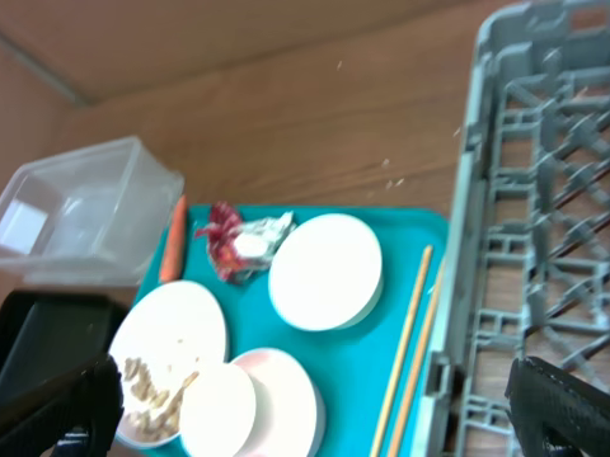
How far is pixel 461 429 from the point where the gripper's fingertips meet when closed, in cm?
28.6

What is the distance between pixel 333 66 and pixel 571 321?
1.548ft

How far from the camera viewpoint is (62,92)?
98.8cm

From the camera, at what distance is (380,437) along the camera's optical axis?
356mm

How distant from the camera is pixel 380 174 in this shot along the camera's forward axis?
49.0cm

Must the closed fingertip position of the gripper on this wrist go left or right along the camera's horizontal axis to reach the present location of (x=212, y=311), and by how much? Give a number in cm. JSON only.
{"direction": "left", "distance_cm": 11.0}

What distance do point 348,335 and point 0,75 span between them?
3.165 feet

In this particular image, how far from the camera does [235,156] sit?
63.5 cm

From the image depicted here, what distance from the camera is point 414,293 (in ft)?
1.304

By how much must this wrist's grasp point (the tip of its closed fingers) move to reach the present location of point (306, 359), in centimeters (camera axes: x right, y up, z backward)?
(0.0, -10.0, -32.8)

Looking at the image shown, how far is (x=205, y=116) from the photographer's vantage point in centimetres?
72.8

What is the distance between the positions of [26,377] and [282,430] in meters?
0.492

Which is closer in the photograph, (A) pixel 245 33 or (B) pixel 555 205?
(B) pixel 555 205

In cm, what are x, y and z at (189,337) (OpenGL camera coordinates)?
(-13.7, -13.0, -49.8)

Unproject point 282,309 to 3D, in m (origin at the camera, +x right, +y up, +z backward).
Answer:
(-0.022, -0.080, -0.410)

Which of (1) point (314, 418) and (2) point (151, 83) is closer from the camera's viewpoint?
(1) point (314, 418)

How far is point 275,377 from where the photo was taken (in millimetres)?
377

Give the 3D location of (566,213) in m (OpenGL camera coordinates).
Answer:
(0.235, 0.013, -0.362)

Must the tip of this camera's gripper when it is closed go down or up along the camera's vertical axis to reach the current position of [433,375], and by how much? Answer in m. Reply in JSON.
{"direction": "down", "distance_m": 0.063}

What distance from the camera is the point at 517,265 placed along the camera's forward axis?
0.363m

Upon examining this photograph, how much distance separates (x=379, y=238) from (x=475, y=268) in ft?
0.406

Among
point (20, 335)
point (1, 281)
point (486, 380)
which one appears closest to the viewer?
point (486, 380)

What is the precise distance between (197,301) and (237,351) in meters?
0.083

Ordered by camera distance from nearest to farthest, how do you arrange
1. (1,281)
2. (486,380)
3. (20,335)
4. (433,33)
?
(486,380)
(433,33)
(20,335)
(1,281)

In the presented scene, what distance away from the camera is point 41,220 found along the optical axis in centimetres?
74.8

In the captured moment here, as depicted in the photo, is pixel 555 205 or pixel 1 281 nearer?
pixel 555 205

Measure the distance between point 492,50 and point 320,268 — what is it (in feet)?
0.892
